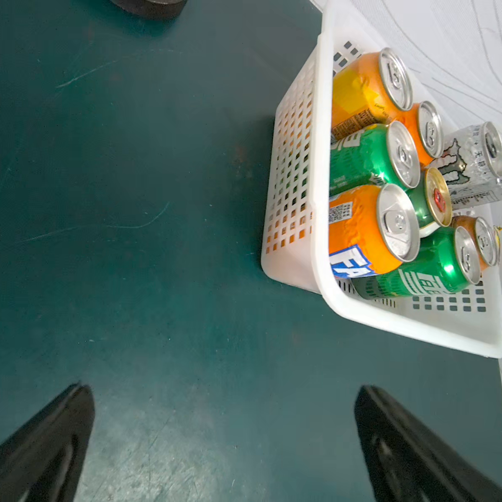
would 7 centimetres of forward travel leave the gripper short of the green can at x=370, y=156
yes

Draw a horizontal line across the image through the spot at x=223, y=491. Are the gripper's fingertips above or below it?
above

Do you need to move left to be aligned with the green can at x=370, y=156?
no

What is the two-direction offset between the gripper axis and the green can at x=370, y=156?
right: 11.5 centimetres and up: 4.5 centimetres

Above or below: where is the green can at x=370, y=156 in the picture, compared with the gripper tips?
above

